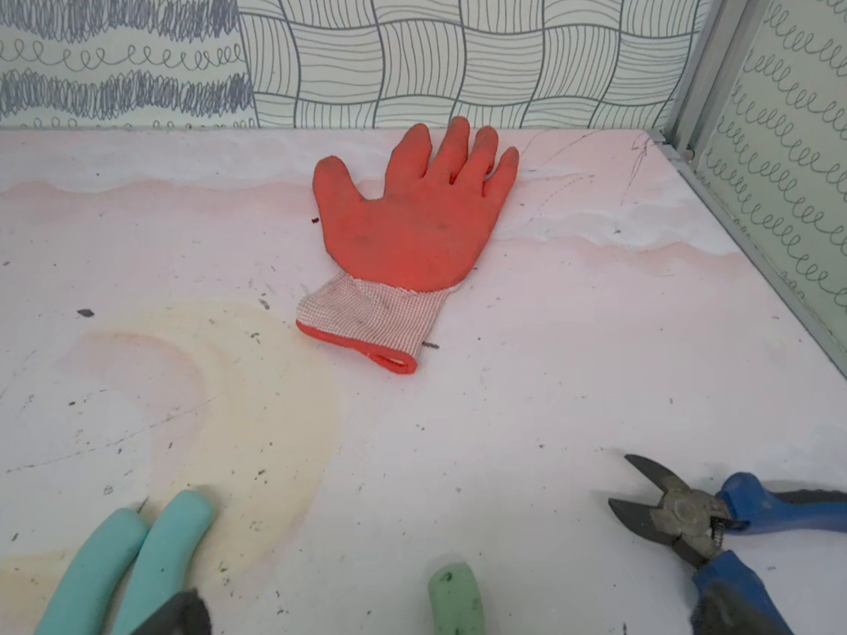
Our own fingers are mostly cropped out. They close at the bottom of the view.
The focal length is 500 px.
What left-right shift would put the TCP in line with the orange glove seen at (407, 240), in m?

0.022 metres left or so.

